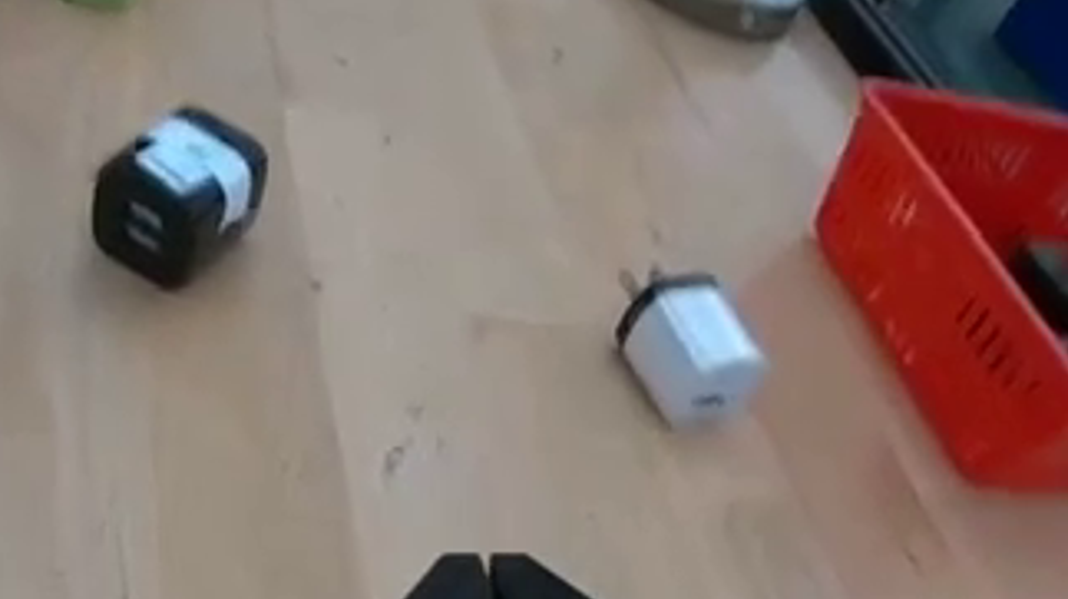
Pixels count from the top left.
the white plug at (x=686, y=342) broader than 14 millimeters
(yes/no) yes
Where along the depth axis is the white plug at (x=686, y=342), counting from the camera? 30.7 centimeters
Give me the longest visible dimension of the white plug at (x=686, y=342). 4.6 centimeters
